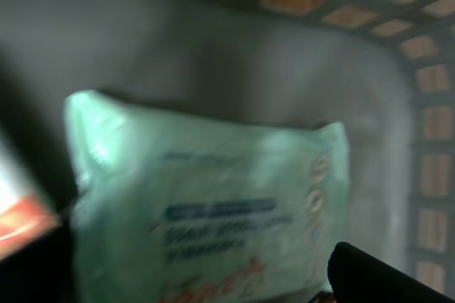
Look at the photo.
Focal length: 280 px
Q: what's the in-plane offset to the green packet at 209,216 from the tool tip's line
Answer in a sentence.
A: It needs 0.007 metres right and 0.009 metres up.
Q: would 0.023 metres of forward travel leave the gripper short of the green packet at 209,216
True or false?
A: false
